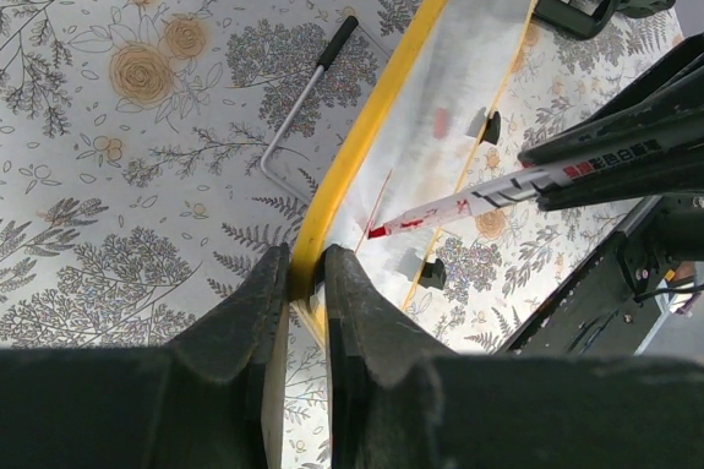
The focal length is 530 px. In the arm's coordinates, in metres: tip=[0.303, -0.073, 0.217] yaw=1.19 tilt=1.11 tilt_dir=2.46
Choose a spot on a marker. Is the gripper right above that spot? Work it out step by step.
Marker: at (525, 183)
Going straight down, the gripper lands at: (147, 269)
Gap right in the picture ≈ 0.069 m
Gap up in the picture ≈ 0.025 m
Picture right, in the arm's axes = (cos(yaw), sin(yaw)) = (cos(1.19), sin(1.19)) = (0.372, 0.928)
Picture up, in the arm's axes = (-sin(yaw), cos(yaw)) = (-0.928, 0.372)
Move = gap right * picture right + gap up * picture up = 0.069 * (0.372, 0.928) + 0.025 * (-0.928, 0.372) = (0.002, 0.073) m
New position = tip + move = (0.303, -0.073) + (0.002, 0.073) = (0.305, 0.000) m
Distance to move = sqrt(0.002^2 + 0.073^2) = 0.073 m
Lined up (within 0.02 m)? 0.073 >= 0.02, so no
